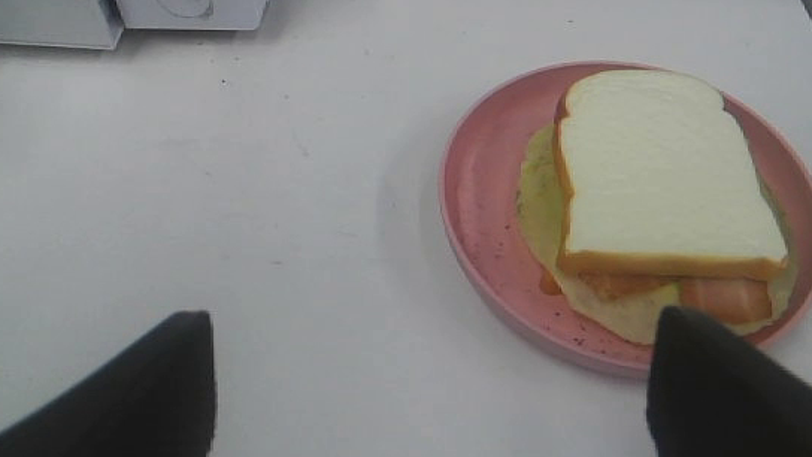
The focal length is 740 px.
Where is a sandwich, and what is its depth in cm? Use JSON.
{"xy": [647, 209], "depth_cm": 37.6}
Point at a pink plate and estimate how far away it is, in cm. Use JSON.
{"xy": [487, 145], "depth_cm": 45.4}
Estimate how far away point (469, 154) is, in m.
0.446
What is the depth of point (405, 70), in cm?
51.9
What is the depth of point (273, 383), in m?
0.369
